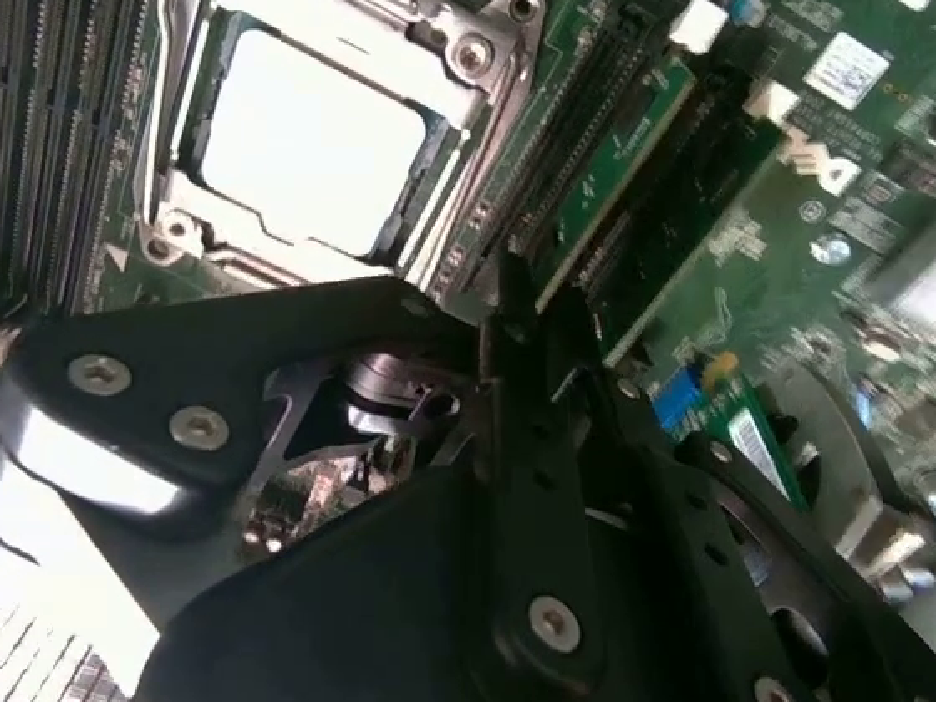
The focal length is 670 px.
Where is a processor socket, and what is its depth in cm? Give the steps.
Pixel: (338, 107)
Edge pixels: (158, 82), (498, 154)
Span in pixels = √((498 − 158)² + (154 − 82)²) = 348 px
Actual span ≈ 7.8 cm
Depth = focal length × actual span / span in pixels = 670 × 7.8 / 348 = 15.0 cm
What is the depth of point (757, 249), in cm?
16.5
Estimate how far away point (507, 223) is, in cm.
16.4
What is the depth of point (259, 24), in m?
0.14
